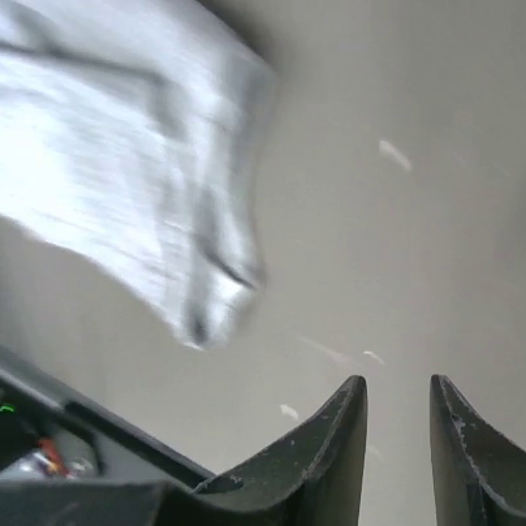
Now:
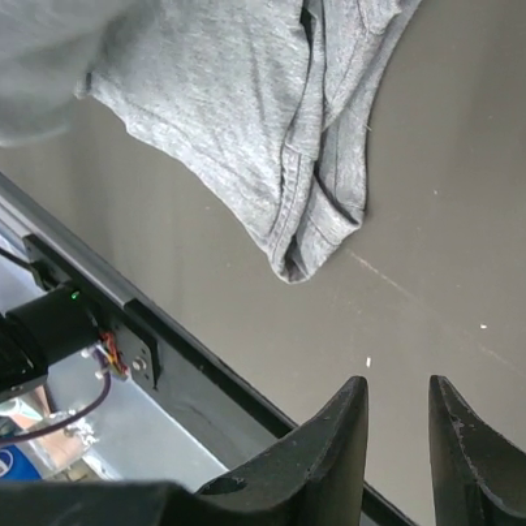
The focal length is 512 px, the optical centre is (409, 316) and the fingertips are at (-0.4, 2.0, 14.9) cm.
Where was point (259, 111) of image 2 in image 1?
[134, 196]
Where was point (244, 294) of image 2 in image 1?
[167, 373]
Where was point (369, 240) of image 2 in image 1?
[272, 305]
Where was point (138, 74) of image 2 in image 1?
[29, 182]
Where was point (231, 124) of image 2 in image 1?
[116, 213]
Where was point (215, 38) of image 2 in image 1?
[88, 141]
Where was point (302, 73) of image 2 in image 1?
[164, 158]
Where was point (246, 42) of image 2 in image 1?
[114, 141]
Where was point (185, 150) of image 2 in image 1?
[84, 243]
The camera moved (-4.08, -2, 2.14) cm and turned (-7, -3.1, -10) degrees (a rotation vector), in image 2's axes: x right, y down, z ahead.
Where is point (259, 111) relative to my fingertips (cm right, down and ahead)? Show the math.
In image 1: (134, 196)
Lens distortion: small
Corrected for the turn = (134, 196) rotated by (7, 3.1, 10) degrees = (189, 87)
Parallax in x = 189 - 259 = -70 px
Pixels from centre = 189 - 409 = -220 px
Depth = (focal length * move right - pixels from centre * move ahead) / parallax = (512 * (-4.08) - (-220) * 2.14) / (-70) = (-2088.96 - (-470.8)) / (-70) = -1618.16 / (-70) = 23.1 cm
Right of the camera: about -6.8 cm
Down from the camera: about -9.4 cm
Offset = (right, down, depth) - fingertips = (-6.8, -9.4, 23.1) - (-0.4, 2.0, 14.9) = (-6.4, -11.4, 8.2) cm
Between the fingers? no
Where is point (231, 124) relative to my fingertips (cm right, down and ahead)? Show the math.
In image 1: (116, 213)
Lens distortion: small
Corrected for the turn = (116, 213) rotated by (7, 3.1, 10) degrees = (169, 102)
Parallax in x = 169 - 231 = -62 px
Pixels from centre = 169 - 409 = -240 px
Depth = (focal length * move right - pixels from centre * move ahead) / parallax = (512 * (-4.08) - (-240) * 2.14) / (-62) = (-2088.96 - (-513.6)) / (-62) = -1575.36 / (-62) = 25.4 cm
Right of the camera = (x - centre x) * depth / focal length = (231 - 409) * 25.4 / 512 = -8.8 cm
Down from the camera = (y - centre y) * depth / focal length = (124 - 316) * 25.4 / 512 = -9.5 cm
Offset = (right, down, depth) - fingertips = (-8.8, -9.5, 25.4) - (-0.4, 2.0, 14.9) = (-8.4, -11.5, 10.5) cm
Between the fingers? no
